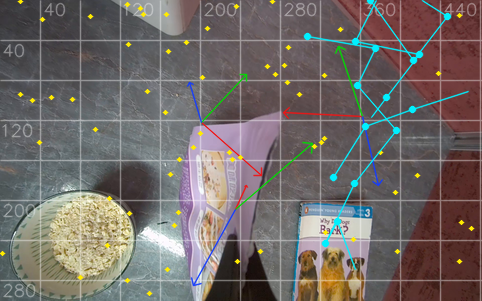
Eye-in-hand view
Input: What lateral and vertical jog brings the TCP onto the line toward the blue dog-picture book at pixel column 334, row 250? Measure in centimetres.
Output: right: 18.8cm and down: 23.1cm
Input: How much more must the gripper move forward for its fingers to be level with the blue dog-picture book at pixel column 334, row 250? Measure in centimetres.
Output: 15.2cm
